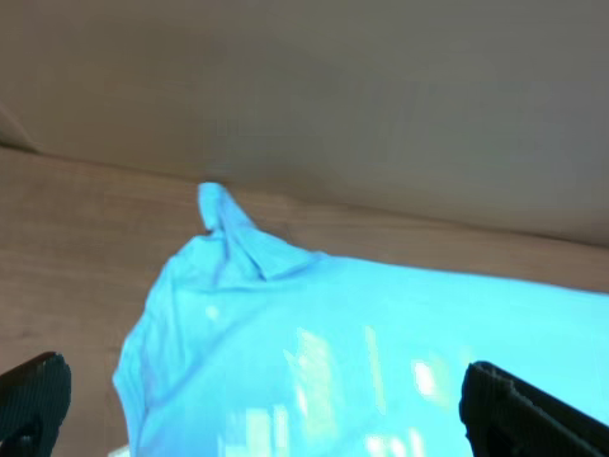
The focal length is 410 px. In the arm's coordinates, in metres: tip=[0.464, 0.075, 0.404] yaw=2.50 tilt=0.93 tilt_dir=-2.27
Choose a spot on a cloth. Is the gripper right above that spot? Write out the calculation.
Cloth: at (298, 354)
Going straight down, the gripper lands at: (235, 424)
Error right in the picture ~ 0.074 m
Error up in the picture ~ 0.079 m
Picture right, in the arm's axes = (cos(yaw), sin(yaw)) = (cos(2.50), sin(2.50)) = (-0.801, 0.598)
Picture up, in the arm's axes = (-sin(yaw), cos(yaw)) = (-0.598, -0.801)
Move = error right * picture right + error up * picture up = 0.074 * (-0.801, 0.598) + 0.079 * (-0.598, -0.801) = (-0.107, -0.019) m
Target = tip + move = (0.464, 0.075) + (-0.107, -0.019) = (0.357, 0.056) m
Length of the move = sqrt((-0.107)**2 + (-0.019)**2) = 0.109 m
Lined up (within 0.02 m)? 0.109 >= 0.02, so no
